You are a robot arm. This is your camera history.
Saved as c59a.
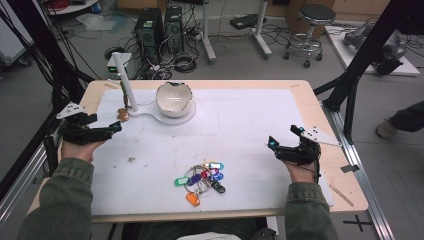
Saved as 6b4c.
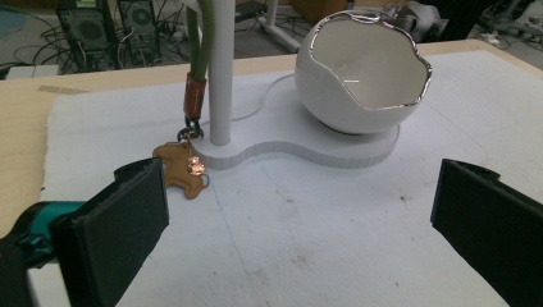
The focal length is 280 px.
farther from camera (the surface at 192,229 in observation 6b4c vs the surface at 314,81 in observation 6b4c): the surface at 314,81 in observation 6b4c
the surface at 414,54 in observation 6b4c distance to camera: 0.298 m
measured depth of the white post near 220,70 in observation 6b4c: 0.216 m
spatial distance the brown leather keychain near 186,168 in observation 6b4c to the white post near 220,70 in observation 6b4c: 0.092 m
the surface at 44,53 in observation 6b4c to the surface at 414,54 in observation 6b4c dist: 1.915 m
